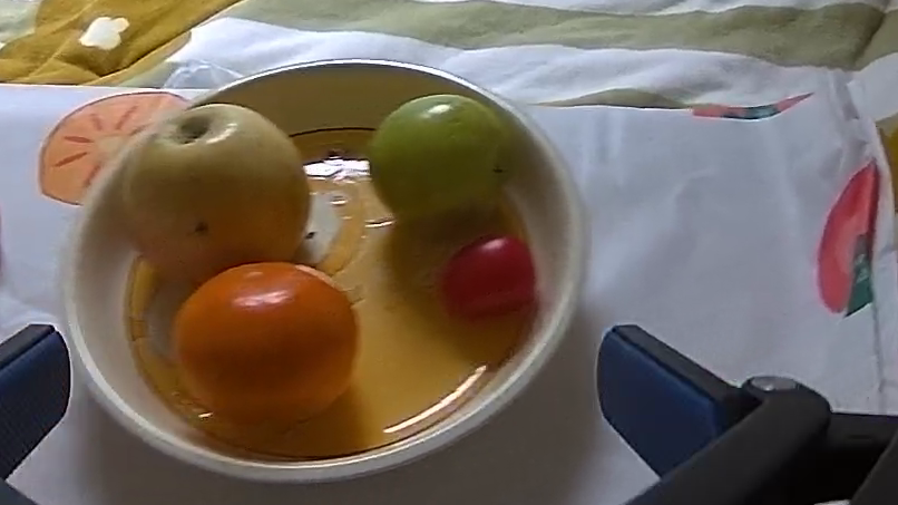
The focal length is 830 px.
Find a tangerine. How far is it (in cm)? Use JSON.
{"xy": [270, 334], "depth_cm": 25.3}
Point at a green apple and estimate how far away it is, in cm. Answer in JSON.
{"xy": [214, 193], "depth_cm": 29.4}
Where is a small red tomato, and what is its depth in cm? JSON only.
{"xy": [486, 279], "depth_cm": 28.9}
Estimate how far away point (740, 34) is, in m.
0.657
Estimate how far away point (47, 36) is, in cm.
85.3
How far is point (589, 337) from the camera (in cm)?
29.1
